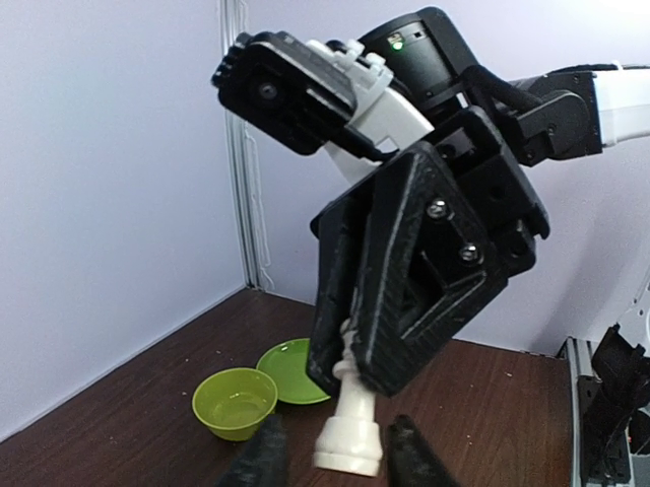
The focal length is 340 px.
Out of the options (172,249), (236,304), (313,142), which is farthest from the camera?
(236,304)

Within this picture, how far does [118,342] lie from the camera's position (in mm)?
541

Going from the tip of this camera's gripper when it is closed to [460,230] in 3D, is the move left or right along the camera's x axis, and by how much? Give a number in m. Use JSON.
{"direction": "right", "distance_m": 0.045}

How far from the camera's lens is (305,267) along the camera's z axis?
781mm

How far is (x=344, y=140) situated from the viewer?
13.6 centimetres

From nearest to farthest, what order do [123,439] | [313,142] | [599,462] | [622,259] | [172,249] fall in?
[313,142] → [599,462] → [123,439] → [622,259] → [172,249]

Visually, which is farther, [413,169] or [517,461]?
[517,461]

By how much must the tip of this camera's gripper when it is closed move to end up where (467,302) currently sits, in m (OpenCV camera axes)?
(0.047, -0.035, 0.022)

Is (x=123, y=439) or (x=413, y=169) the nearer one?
(x=413, y=169)

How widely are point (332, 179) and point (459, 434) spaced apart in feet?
1.664

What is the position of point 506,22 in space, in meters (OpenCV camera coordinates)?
(0.267, -0.359, 0.403)

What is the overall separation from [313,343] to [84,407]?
1.791 ft

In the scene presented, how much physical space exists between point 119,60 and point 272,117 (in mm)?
564

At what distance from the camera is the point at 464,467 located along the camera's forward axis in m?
0.330

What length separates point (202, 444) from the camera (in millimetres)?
377

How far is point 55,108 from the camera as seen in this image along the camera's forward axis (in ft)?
1.250

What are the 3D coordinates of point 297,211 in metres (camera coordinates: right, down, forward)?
(-0.081, -0.092, 0.739)

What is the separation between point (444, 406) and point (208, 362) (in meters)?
0.385

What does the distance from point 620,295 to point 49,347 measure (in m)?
0.978

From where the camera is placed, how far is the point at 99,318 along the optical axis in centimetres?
50.4

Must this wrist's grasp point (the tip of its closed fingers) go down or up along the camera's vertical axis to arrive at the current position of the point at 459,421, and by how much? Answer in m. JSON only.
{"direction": "down", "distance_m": 0.171}

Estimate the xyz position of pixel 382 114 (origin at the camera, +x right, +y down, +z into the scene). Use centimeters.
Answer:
(2.1, -6.0, 13.8)

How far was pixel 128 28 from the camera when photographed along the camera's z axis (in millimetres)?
451

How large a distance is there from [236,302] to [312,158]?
352 millimetres

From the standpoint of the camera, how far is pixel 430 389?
463 millimetres

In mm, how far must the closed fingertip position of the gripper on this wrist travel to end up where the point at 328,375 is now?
17

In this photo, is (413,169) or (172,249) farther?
(172,249)
